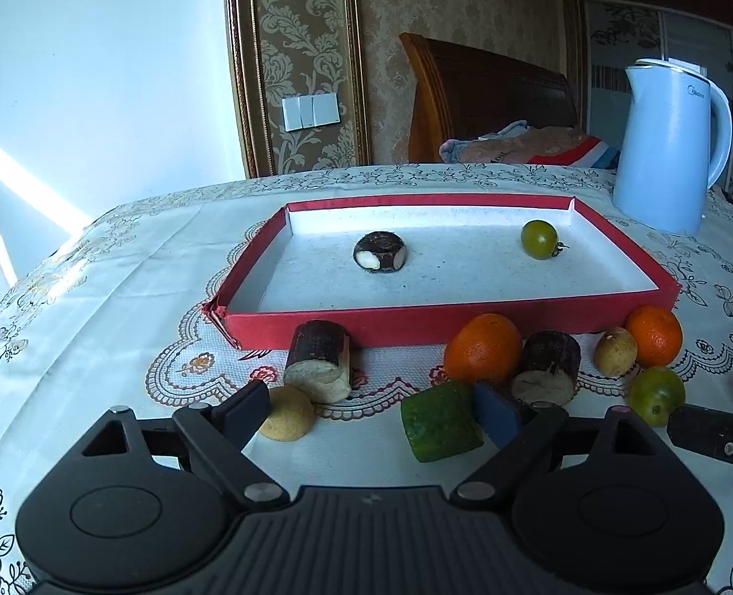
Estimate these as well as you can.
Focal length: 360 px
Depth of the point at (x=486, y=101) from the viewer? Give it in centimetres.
Roughly 129.3 centimetres from the viewpoint.

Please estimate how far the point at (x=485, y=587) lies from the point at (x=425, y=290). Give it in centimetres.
Just about 23.7 centimetres.

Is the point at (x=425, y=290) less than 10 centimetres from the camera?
No

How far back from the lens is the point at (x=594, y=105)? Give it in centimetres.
Maybe 265.4 centimetres.

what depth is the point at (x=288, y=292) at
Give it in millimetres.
The camera is 278 millimetres from the point at (x=288, y=292).

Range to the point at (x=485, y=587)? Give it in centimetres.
The depth is 3.7 centimetres.

